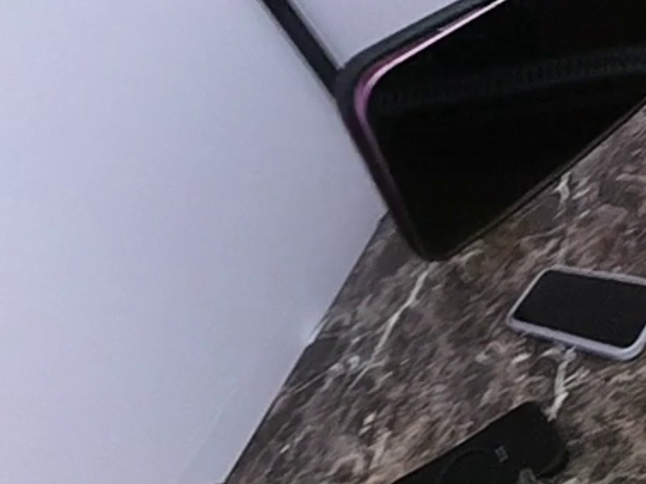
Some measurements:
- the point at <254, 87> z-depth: 85 centimeters
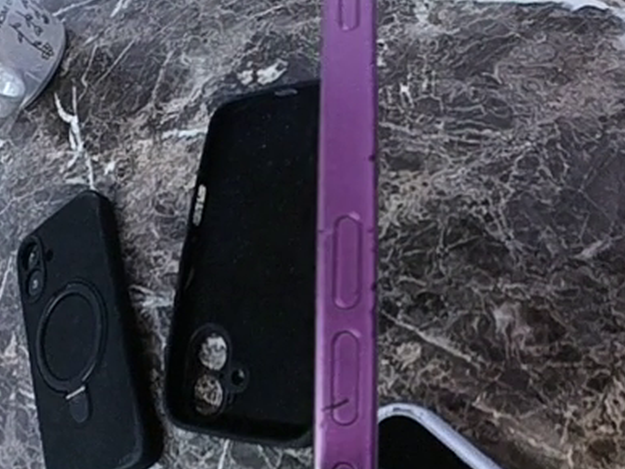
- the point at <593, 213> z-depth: 17 centimeters
